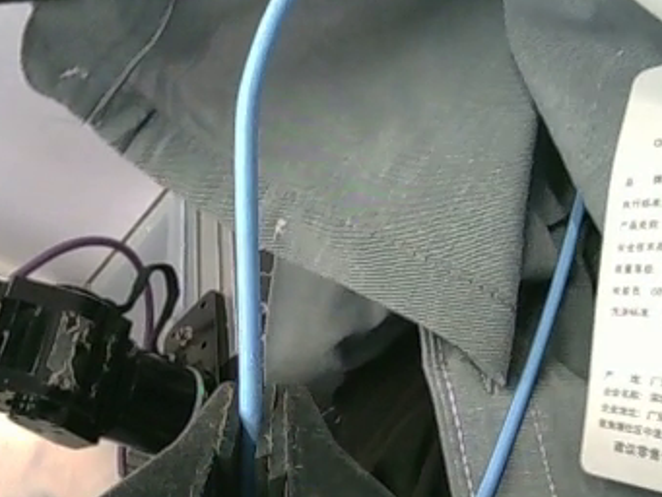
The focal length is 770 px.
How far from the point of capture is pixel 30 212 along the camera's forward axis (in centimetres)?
75.5

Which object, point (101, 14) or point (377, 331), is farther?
point (377, 331)

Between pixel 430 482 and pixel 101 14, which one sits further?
pixel 430 482

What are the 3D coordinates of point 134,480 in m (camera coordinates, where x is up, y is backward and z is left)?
(-0.028, -0.089, 0.024)

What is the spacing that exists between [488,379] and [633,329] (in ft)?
0.15

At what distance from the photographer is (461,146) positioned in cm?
21.1

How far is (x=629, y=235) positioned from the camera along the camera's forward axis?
177 mm

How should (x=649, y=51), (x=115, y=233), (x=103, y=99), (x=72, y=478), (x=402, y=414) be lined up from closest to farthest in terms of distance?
(x=649, y=51) < (x=103, y=99) < (x=402, y=414) < (x=72, y=478) < (x=115, y=233)

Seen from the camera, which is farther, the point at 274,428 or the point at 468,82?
the point at 468,82

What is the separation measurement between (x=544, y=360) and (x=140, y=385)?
1.040 feet

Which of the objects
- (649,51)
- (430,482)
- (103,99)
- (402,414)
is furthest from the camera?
(402,414)

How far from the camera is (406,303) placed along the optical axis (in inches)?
7.92

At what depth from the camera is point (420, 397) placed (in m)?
0.30

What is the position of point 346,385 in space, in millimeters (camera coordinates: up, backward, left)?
(-64, -352, -7)

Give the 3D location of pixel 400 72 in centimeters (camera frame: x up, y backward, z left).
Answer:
(4.9, -21.8, -1.9)

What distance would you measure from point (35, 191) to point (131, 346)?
33.5 centimetres

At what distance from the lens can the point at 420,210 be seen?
20.7 centimetres

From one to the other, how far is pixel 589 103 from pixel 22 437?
750mm

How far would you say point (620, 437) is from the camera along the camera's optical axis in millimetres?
167

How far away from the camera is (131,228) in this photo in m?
0.78

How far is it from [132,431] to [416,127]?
0.32 metres

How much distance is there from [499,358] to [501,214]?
0.04m

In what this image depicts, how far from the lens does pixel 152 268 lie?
0.66 m
